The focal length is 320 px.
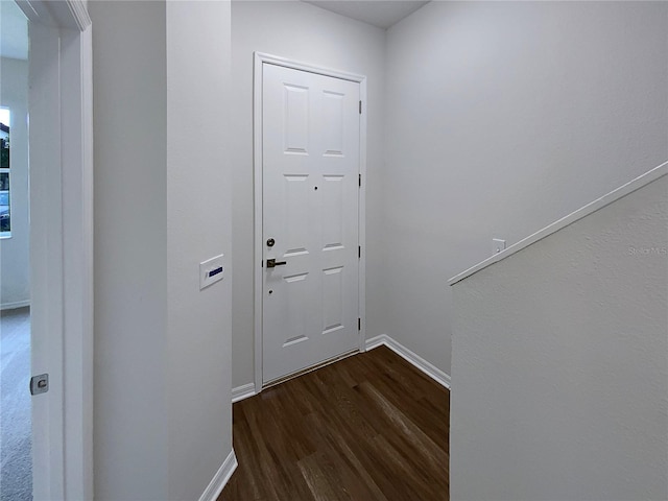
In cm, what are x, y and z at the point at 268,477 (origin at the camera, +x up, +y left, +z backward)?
(-112, 32, -160)

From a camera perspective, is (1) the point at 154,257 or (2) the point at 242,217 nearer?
(1) the point at 154,257

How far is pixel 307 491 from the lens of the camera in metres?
1.53

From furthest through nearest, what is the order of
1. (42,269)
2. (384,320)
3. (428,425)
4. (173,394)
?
(384,320) > (428,425) > (173,394) > (42,269)

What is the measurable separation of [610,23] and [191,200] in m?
1.98

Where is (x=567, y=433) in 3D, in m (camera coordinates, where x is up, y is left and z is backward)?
(-0.42, -0.54, -0.75)

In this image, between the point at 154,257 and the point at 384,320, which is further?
the point at 384,320

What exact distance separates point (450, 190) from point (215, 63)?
1.64m

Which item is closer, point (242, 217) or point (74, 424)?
point (74, 424)

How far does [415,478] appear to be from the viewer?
5.23 feet

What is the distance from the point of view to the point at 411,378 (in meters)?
2.46

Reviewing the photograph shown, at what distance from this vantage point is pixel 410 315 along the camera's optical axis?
268cm

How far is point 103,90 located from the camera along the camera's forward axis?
1.03m

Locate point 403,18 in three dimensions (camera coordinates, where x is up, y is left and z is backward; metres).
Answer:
(1.82, -0.54, -2.54)

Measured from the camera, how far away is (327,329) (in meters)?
2.66

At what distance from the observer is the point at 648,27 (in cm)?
134

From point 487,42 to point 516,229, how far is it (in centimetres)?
115

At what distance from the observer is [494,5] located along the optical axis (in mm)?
1917

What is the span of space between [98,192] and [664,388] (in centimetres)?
151

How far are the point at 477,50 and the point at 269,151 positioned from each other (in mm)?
1474

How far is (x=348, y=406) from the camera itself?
2137 millimetres

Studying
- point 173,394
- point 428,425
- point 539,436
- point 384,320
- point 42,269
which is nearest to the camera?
point 539,436

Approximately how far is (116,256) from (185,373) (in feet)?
1.67
